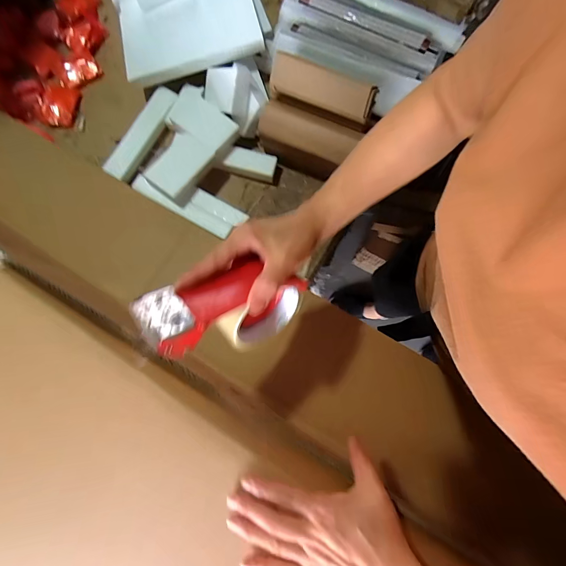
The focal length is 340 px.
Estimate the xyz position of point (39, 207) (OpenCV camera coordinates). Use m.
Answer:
(-0.431, -0.134, 0.611)

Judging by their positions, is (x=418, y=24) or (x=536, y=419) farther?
(x=418, y=24)

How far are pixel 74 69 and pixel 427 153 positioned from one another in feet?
2.338

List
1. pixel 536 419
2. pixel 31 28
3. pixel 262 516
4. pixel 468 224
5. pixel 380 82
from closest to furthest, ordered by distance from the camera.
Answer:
pixel 536 419 < pixel 468 224 < pixel 262 516 < pixel 380 82 < pixel 31 28

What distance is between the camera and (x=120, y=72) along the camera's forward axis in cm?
71.4

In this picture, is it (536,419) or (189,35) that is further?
(189,35)

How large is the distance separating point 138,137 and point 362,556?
697mm

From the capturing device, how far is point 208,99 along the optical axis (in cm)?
63.2

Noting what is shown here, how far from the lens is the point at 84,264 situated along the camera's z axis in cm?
60.2

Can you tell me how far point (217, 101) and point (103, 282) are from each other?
0.381 metres

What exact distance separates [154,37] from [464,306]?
2.405 feet

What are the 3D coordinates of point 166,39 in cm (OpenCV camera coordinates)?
(-22.3, -46.6, 65.9)

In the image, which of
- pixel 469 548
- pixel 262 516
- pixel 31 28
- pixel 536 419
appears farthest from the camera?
pixel 31 28

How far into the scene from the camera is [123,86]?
70.3 cm

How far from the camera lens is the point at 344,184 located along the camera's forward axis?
0.358 meters

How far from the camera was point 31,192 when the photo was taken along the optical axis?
614 mm

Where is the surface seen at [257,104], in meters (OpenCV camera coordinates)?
(-0.046, -0.314, 0.606)

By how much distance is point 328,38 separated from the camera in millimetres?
641

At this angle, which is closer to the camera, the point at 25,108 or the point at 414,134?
the point at 414,134

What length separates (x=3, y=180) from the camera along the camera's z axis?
24.07 inches

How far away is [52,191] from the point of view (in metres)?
0.612

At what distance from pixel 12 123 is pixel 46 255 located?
253 mm

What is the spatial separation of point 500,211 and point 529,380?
10.8cm
